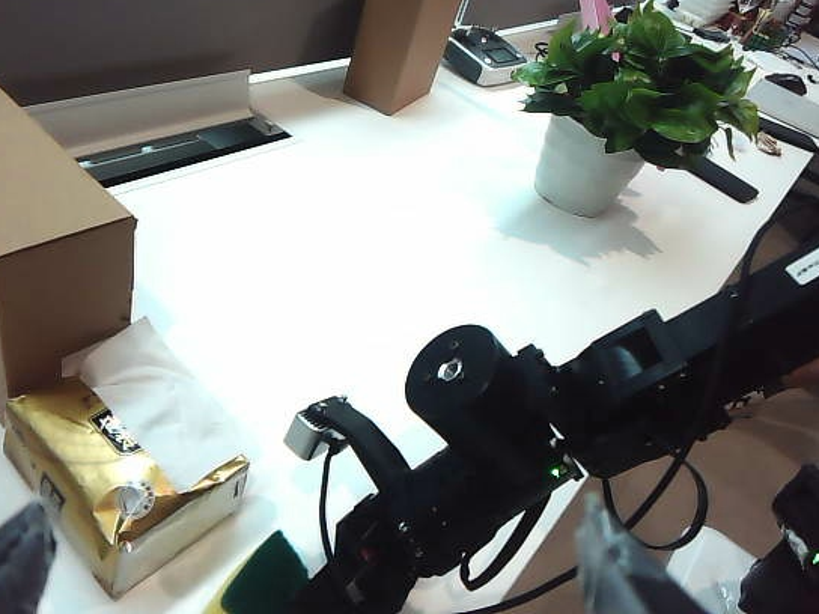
1. How far to go forward till I'm level with the tissue pack?
[A] 148 mm
[B] 219 mm
[B] 219 mm
2. How far to the side of the end effector does the tissue pack lie?
[A] 148 mm left
[B] 148 mm right
[A] 148 mm left
